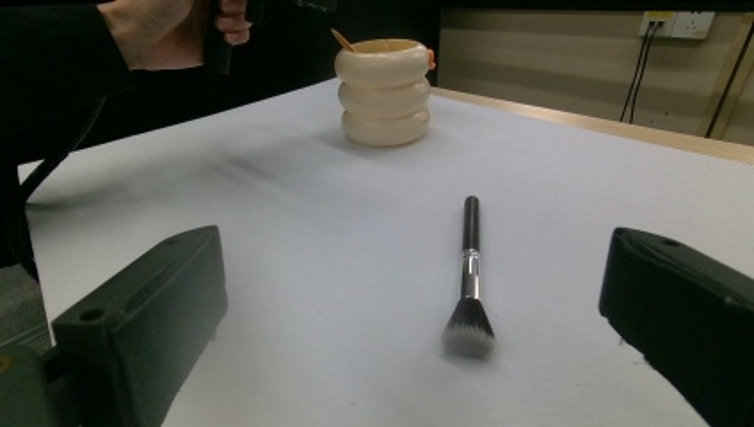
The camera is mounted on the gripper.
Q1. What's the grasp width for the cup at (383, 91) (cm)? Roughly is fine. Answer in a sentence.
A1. The real-world width of the cup at (383, 91) is close to 10 cm.

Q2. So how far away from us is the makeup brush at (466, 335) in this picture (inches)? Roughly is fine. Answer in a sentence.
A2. The makeup brush at (466, 335) appears at a camera distance of 8 in.

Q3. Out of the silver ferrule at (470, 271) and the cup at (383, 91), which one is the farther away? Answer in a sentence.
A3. As for the silver ferrule at (470, 271) and the cup at (383, 91), the farther away is the cup.

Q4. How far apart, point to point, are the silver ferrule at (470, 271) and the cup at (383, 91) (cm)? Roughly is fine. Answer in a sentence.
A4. Measured in 3D, the distance from the silver ferrule at (470, 271) to the cup at (383, 91) is 23 cm.

